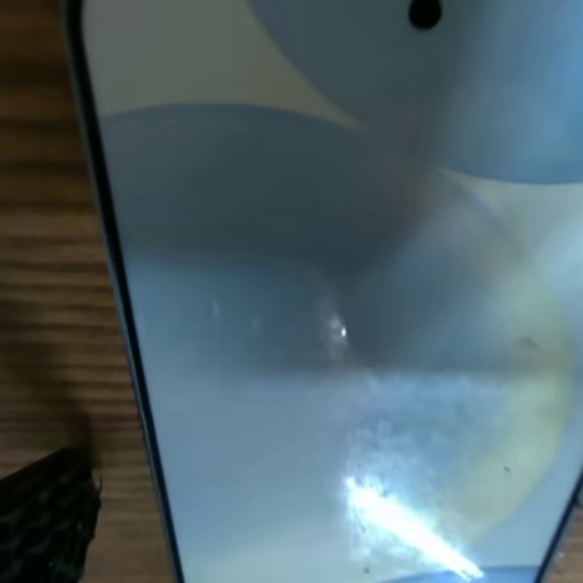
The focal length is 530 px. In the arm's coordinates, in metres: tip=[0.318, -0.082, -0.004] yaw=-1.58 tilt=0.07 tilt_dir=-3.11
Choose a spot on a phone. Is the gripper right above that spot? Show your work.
Phone: pixel (405, 175)
Going straight down, the gripper lands at: (343, 472)
Error right in the picture ≈ 0.007 m
Error up in the picture ≈ 0.056 m
Picture right, in the arm's axes = (cos(yaw), sin(yaw)) = (cos(-1.58), sin(-1.58)) = (-0.009, -1.000)
Picture up, in the arm's axes = (-sin(yaw), cos(yaw)) = (1.000, -0.009)
Move = error right * picture right + error up * picture up = 0.007 * (-0.009, -1.000) + 0.056 * (1.000, -0.009) = (0.056, -0.008) m
Target = tip + move = (0.318, -0.082) + (0.056, -0.008) = (0.374, -0.090) m
Distance to move = sqrt(0.056^2 + (-0.008)^2) = 0.057 m
Lined up (within 0.02 m)? 0.057 >= 0.02, so no
